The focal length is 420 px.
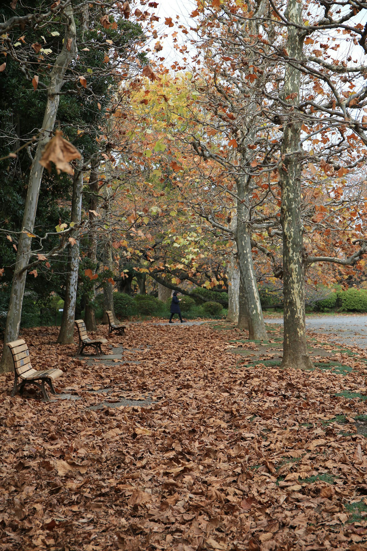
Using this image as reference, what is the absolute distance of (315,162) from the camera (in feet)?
34.8

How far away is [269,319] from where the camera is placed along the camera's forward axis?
83.9 feet

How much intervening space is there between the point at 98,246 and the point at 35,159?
38.5 feet

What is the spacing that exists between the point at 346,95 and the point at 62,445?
8.53 meters

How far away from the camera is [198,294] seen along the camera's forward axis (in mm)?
29531

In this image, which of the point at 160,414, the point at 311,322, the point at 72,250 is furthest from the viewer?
the point at 311,322

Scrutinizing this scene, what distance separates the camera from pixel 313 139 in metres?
11.6

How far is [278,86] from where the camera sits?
12.0 m

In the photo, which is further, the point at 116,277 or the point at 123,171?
the point at 116,277

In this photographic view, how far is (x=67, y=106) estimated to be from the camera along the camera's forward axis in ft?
39.6

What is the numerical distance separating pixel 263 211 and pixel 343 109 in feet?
39.8

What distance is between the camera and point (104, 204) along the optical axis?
1409 centimetres

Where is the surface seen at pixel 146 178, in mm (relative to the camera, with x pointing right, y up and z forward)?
(-1826, 4805, 20984)

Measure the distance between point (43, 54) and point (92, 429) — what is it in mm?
9695

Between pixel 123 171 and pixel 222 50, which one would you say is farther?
pixel 123 171

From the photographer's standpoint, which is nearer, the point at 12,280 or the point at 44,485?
the point at 44,485

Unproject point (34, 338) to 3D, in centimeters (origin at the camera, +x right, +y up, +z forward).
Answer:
(-520, -218, 1480)

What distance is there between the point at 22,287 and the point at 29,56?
5799 millimetres

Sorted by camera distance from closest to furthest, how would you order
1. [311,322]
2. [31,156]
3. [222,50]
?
1. [31,156]
2. [222,50]
3. [311,322]

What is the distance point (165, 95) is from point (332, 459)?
2055 cm

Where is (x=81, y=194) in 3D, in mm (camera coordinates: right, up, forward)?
(-3156, 2490, 13117)

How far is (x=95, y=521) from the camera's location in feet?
11.1

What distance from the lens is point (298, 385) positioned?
7270 mm
